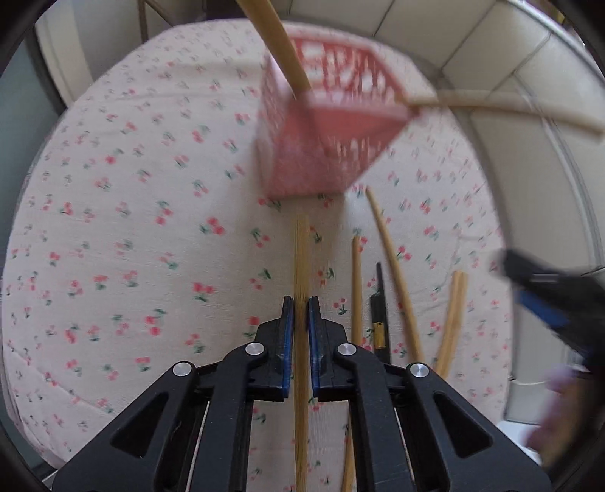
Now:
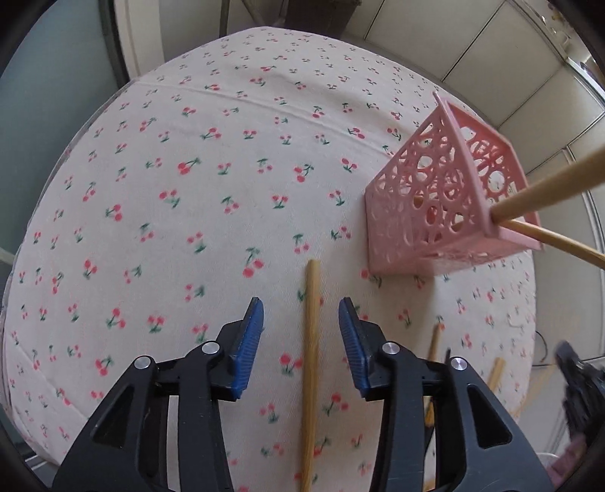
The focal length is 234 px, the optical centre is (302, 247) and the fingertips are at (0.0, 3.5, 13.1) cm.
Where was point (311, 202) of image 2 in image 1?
[208, 156]
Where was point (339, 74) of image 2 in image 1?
[237, 49]
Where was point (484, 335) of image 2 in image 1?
[428, 248]
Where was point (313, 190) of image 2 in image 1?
[209, 146]
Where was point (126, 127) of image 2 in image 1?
[67, 144]
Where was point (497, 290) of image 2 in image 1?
[435, 203]
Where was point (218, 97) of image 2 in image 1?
[134, 98]
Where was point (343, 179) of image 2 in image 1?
[236, 131]
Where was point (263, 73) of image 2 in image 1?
[169, 67]
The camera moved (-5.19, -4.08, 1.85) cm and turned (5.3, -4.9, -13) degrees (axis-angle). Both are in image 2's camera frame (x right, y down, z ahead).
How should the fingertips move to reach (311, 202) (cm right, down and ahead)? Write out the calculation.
Same point in image 1: (208, 156)
Lens distortion: too large to triangulate
Estimated depth ~ 16.4 cm
Right of the camera = (x - centre x) * depth / focal length = (311 - 302) * 16.4 / 234 = 0.6 cm
Down from the camera = (y - centre y) * depth / focal length = (202 - 247) * 16.4 / 234 = -3.2 cm
From the fingertips = (right, down, depth) - fingertips = (0.6, -3.2, 16.4) - (0.0, 3.5, 13.1) = (0.6, -6.7, 3.3) cm
Between the fingers? no
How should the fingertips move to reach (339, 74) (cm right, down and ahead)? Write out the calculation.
Same point in image 1: (237, 49)
Lens distortion: too large to triangulate
Estimated depth ~ 22.2 cm
Right of the camera ~ 4.4 cm
Down from the camera ~ -20.7 cm
From the fingertips = (right, down, depth) - fingertips = (4.4, -20.7, 22.2) - (0.0, 3.5, 13.1) = (4.4, -24.2, 9.1) cm
Between the fingers? no
